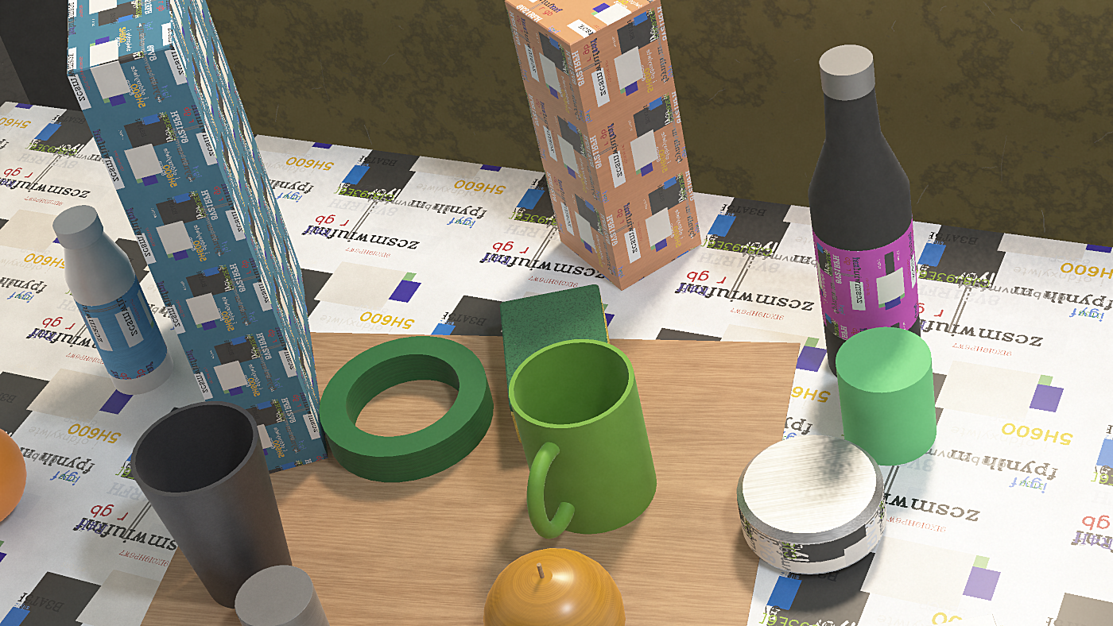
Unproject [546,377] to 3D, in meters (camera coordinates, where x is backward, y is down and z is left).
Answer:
(-1.152, 0.039, 0.006)

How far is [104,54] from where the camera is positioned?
1033mm

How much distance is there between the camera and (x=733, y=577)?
1.103 meters

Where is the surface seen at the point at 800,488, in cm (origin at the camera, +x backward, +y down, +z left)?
(-109.7, 10.2, -14.1)

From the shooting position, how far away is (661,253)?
1315mm

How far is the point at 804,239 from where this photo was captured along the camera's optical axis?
4.322 feet

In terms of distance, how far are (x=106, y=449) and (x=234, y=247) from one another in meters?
0.242

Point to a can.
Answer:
[812,504]

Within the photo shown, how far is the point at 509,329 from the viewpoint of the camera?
4.094 ft

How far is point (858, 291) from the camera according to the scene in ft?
3.753

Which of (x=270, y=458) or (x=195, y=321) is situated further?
(x=270, y=458)

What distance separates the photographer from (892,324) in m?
1.163

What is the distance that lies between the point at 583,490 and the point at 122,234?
520 millimetres

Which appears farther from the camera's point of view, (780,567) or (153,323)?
(153,323)

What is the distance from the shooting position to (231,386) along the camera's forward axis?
1.184 m

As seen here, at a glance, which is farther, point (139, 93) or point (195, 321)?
point (195, 321)

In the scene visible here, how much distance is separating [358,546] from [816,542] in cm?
28.9

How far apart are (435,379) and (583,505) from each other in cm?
18.7
